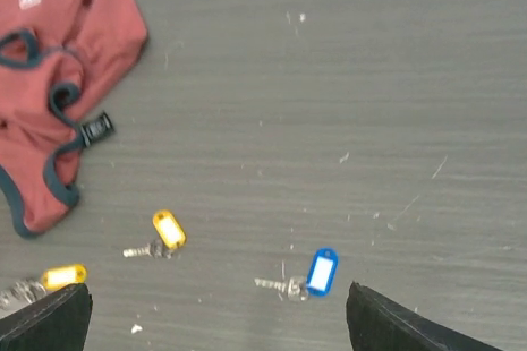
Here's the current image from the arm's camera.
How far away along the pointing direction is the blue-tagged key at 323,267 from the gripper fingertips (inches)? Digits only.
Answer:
6.5
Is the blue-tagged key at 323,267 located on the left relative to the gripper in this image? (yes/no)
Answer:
No.
